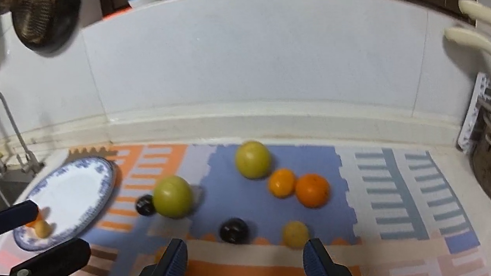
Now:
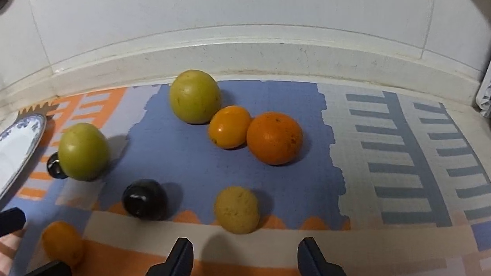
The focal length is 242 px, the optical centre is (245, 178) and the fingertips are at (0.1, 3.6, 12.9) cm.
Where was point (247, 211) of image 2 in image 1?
[304, 236]
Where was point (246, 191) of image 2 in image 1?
[303, 224]
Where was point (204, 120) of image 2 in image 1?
[260, 176]
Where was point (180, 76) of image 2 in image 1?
[243, 145]
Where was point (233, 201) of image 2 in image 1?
[297, 230]
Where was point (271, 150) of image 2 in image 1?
[312, 198]
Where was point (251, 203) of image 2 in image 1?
[305, 231]
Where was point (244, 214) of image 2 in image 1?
[302, 238]
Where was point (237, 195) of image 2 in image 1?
[298, 227]
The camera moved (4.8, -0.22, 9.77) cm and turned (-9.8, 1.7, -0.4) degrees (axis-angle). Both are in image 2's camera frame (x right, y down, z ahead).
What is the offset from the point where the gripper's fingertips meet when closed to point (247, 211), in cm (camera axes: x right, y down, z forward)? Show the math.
Match in image 1: (304, 236)
Lens distortion: too large to triangulate
Estimated depth ~ 13.4 cm
Right of the camera = (x - centre x) * depth / focal length = (247 - 245) * 13.4 / 242 = 0.1 cm
Down from the camera = (y - centre y) * depth / focal length = (211 - 178) * 13.4 / 242 = 1.8 cm
Offset = (right, down, depth) - fingertips = (0.1, 1.8, 13.4) - (0.1, 3.6, 12.9) = (0.0, -1.8, 0.5) cm
Would closing now pinch that exact spot? maybe
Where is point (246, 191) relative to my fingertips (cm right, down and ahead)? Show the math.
Match in image 1: (303, 224)
Lens distortion: too large to triangulate
Estimated depth ~ 14.0 cm
Right of the camera = (x - centre x) * depth / focal length = (246 - 245) * 14.0 / 242 = 0.1 cm
Down from the camera = (y - centre y) * depth / focal length = (191 - 178) * 14.0 / 242 = 0.8 cm
Offset = (right, down, depth) - fingertips = (0.1, 0.8, 14.0) - (0.1, 3.6, 12.9) = (0.0, -2.8, 1.1) cm
Would closing now pinch that exact spot? no
